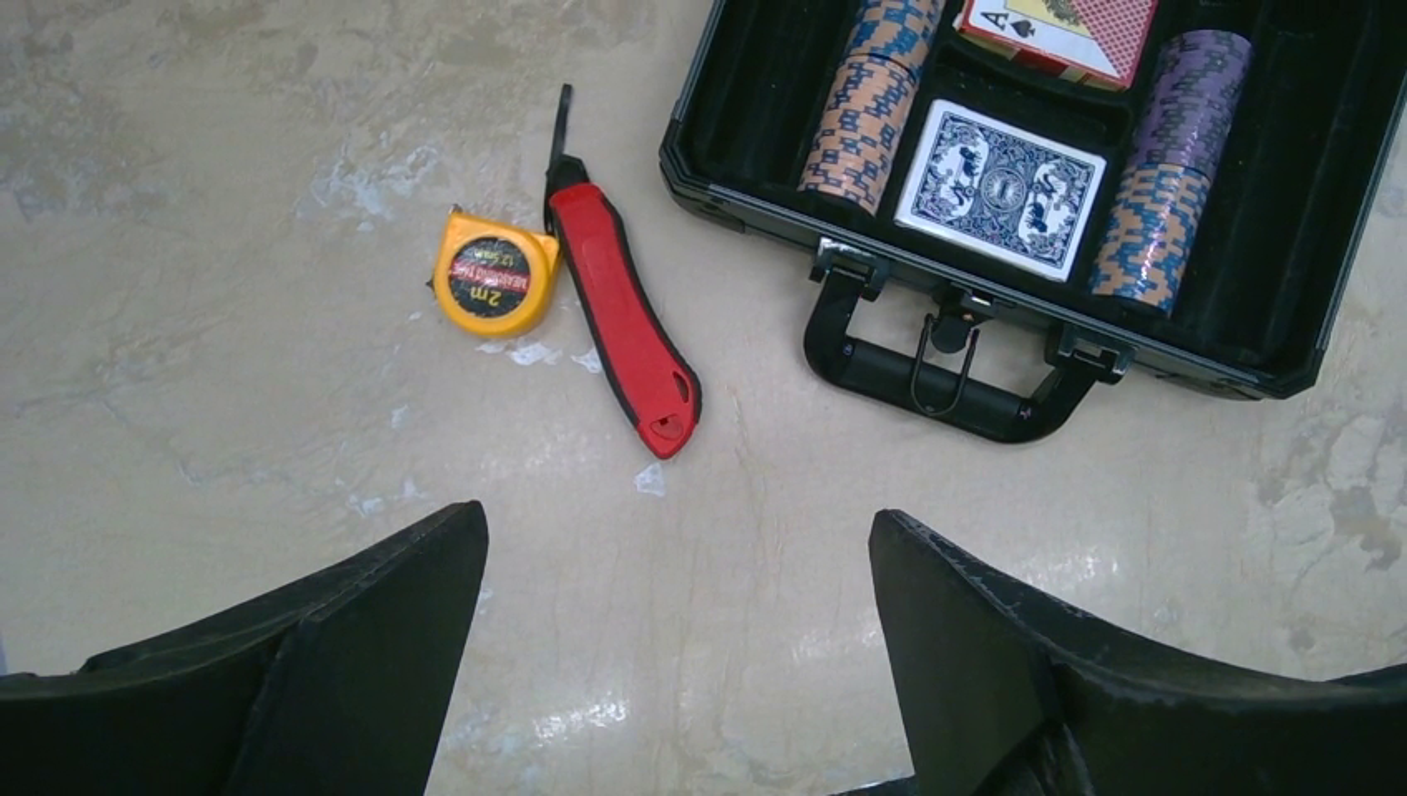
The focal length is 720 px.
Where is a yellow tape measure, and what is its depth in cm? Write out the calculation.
Location: (495, 269)
Edges: (438, 262), (549, 297)
Span in pixels = √((549 - 438)² + (297 - 262)²) = 116 px
Physical span ≈ 5.7 cm
Distance = focal length × physical span / span in pixels = 720 × 5.7 / 116 = 35.4 cm
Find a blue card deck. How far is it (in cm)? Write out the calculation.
Location: (1004, 186)
Edges: (914, 159), (1086, 221)
Span in pixels = √((1086 - 914)² + (221 - 159)²) = 183 px
Physical span ≈ 9.1 cm
Distance = focal length × physical span / span in pixels = 720 × 9.1 / 183 = 35.8 cm
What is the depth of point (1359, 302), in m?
0.382
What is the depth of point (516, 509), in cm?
36.8
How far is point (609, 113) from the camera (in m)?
0.373
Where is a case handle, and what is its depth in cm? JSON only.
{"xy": [891, 377], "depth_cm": 35.4}
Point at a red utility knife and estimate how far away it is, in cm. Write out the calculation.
Location: (652, 377)
Edges: (552, 147), (682, 447)
Span in pixels = √((682 - 552)² + (447 - 147)²) = 327 px
Physical span ≈ 16.9 cm
Distance = focal length × physical span / span in pixels = 720 × 16.9 / 327 = 37.2 cm
